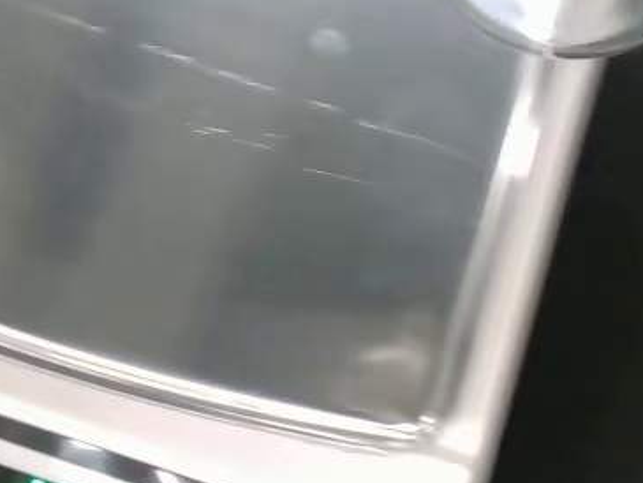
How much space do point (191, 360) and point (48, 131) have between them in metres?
0.071

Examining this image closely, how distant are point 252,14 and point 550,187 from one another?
86mm

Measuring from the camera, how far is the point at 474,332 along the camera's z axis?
9.26 inches

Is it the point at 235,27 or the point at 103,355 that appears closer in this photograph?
the point at 103,355

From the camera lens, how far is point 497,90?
0.835 ft

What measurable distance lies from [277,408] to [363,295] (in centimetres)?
3.2

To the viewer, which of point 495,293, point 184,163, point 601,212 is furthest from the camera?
point 601,212

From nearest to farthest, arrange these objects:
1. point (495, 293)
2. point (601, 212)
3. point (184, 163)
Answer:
1. point (495, 293)
2. point (184, 163)
3. point (601, 212)

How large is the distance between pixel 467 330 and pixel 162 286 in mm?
72

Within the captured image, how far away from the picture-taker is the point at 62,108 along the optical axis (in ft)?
0.890

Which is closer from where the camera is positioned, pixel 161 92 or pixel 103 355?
pixel 103 355

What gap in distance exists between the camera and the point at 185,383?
242 millimetres

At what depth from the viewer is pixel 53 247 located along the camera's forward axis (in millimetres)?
259

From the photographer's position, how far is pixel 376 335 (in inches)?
9.44

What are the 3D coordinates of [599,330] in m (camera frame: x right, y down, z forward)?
(0.079, 0.025, 0.303)

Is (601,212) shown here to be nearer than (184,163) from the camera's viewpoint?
No

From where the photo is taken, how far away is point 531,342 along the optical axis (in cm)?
30.5

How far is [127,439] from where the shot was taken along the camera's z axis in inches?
10.19

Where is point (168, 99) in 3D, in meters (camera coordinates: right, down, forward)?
(-0.038, -0.035, 0.268)

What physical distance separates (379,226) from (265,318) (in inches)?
1.33

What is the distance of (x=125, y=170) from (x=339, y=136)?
0.053 metres

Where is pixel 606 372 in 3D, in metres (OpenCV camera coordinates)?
(0.079, 0.037, 0.299)

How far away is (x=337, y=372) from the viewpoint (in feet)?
0.782
